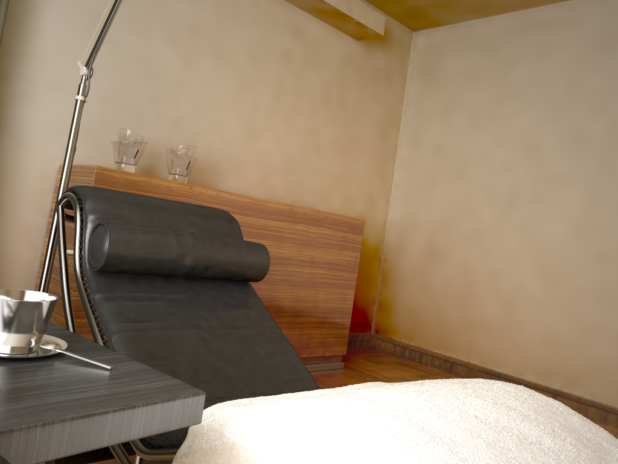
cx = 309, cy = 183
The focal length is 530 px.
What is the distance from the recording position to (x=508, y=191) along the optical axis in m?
3.47

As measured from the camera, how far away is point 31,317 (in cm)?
77

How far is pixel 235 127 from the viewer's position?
3.10 m

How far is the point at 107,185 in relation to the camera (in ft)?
7.04

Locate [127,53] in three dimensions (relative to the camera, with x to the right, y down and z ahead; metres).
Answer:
(-0.90, -0.65, 2.64)

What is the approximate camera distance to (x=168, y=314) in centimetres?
145

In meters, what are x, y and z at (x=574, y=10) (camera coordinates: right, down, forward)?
(1.68, -1.09, 3.37)

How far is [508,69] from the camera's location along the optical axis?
3.62m

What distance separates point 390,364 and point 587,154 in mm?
1786

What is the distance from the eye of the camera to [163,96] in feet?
9.12

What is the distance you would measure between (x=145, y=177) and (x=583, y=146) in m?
2.52

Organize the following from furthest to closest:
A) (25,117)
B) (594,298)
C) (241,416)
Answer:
(594,298) → (25,117) → (241,416)

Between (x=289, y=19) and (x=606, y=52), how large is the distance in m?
1.92

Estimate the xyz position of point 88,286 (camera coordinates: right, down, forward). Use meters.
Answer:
(-0.58, 0.27, 1.41)

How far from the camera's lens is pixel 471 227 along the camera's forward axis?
361 centimetres

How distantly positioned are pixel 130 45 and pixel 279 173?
117 cm

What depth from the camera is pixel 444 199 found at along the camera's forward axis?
3.80m

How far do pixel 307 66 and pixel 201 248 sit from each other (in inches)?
84.9

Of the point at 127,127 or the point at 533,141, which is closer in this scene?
the point at 127,127

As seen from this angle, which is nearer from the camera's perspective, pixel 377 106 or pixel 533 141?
pixel 533 141

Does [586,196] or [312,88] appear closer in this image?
[586,196]

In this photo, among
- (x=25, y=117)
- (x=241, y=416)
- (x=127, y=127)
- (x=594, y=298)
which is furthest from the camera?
(x=594, y=298)

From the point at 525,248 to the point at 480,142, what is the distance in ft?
2.58
